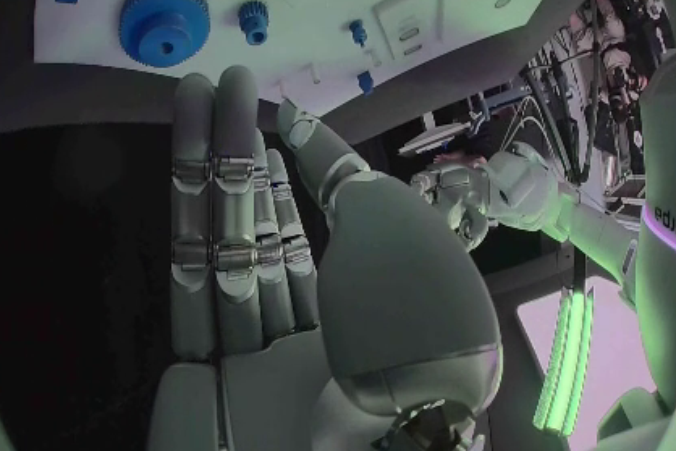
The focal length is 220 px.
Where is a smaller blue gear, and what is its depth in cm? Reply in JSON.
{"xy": [253, 16], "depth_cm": 12.0}
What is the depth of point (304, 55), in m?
0.21
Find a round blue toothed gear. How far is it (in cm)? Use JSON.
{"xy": [162, 20], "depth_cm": 8.4}
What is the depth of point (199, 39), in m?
0.11
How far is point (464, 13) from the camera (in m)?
0.18
